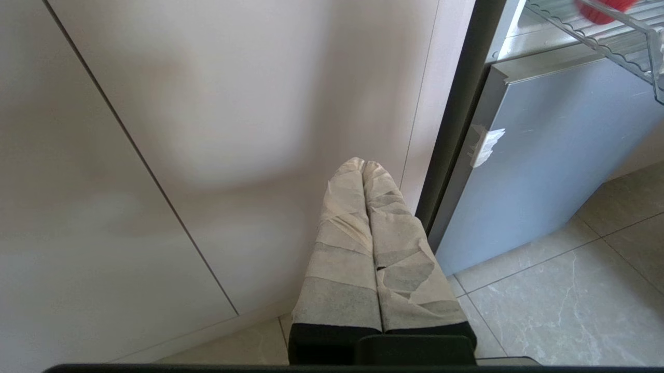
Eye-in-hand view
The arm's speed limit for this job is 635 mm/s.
Q1. Give me the direct distance from the spot at pixel x=544, y=156 to the pale cupboard panel at pixel x=155, y=130.
A1. About 770 millimetres.

Q2. From this vantage point, how far off is the surface at x=551, y=77?
A2. About 559 millimetres.

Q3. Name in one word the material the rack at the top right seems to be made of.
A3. Metal

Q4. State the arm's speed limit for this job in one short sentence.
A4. The arm's speed limit is 635 mm/s.

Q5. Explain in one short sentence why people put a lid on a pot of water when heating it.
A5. A lid keeps the heat in, so the water boils sooner.

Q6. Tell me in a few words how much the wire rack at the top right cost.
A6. Can't tell from the photo.

Q7. Taking 700 millimetres as the threshold, is the tiled floor at pixel x=561, y=296 beyond it from the camera? (yes/no)
A7. Yes.

Q8. Camera distance of the pale cupboard panel at pixel x=155, y=130?
A8. About 441 millimetres.

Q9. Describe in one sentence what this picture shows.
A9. A gripper with two tape-wrapped fingers points at pale panels, with an open grey door, a wire rack and a tiled floor to the right.

